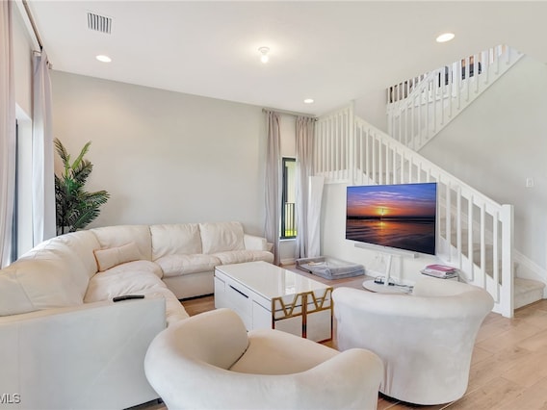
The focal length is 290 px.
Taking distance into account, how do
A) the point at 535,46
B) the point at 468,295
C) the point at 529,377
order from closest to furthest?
the point at 468,295 < the point at 529,377 < the point at 535,46

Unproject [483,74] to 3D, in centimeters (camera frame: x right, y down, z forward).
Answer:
(297, -185, 423)

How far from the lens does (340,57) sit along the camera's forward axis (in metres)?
3.23

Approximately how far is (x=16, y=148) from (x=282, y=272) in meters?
3.00

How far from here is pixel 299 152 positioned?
5.33m

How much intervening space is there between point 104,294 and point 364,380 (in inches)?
82.1

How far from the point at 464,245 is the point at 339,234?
183 centimetres

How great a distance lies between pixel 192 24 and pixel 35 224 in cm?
243

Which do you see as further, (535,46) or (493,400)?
(535,46)

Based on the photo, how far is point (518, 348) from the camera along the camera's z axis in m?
2.41

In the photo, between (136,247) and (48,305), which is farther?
(136,247)

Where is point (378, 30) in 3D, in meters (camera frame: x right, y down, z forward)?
(0.96, -1.60, 2.70)

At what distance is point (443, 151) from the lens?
187 inches

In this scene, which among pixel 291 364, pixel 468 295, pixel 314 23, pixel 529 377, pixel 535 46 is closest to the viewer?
pixel 291 364

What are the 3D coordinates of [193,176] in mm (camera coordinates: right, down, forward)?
(-1258, -441, 4455)

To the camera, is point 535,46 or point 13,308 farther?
point 535,46

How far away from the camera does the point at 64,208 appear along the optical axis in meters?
3.24

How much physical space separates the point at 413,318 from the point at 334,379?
86 cm

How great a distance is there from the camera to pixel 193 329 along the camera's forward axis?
1.22 meters

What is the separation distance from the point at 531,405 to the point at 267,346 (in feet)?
5.30

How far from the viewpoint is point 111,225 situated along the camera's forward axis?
3863mm

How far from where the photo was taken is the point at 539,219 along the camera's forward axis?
366cm

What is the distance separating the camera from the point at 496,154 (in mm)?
4108
